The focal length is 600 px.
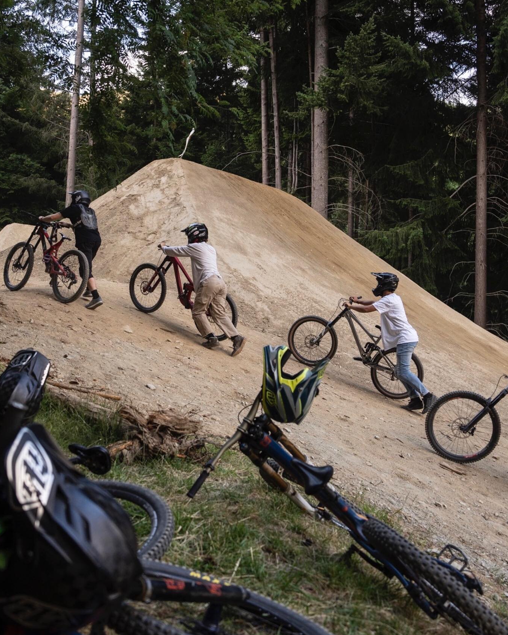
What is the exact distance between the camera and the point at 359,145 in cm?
2705

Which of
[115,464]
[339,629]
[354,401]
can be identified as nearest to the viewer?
[339,629]

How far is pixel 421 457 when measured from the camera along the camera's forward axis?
7405mm

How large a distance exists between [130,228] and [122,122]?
7974 millimetres

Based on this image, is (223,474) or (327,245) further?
(327,245)

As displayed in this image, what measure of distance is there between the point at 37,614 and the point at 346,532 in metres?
2.42

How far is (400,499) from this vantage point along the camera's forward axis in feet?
17.7

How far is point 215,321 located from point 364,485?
16.4ft

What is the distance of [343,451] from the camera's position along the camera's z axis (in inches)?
258

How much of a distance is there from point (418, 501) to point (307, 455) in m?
1.12

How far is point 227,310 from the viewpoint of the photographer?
10.7 meters

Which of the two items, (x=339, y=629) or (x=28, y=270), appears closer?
(x=339, y=629)

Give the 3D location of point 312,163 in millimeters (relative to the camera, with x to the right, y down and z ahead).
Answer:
(2409, -6361, 24649)

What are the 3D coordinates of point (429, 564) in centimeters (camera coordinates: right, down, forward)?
(85, 119, 286)

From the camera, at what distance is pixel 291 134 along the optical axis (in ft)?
86.6

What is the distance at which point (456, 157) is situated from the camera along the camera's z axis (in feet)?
82.8

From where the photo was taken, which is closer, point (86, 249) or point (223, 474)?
point (223, 474)

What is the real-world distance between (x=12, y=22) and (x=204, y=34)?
89.5 inches

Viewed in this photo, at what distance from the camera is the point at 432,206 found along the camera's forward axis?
24.1m

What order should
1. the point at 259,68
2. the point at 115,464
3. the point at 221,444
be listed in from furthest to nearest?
the point at 259,68 > the point at 221,444 > the point at 115,464

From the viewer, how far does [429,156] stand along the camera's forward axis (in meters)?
24.4

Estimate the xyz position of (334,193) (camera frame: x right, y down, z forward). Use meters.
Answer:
(4.06, -6.29, 30.21)

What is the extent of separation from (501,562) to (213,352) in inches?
228
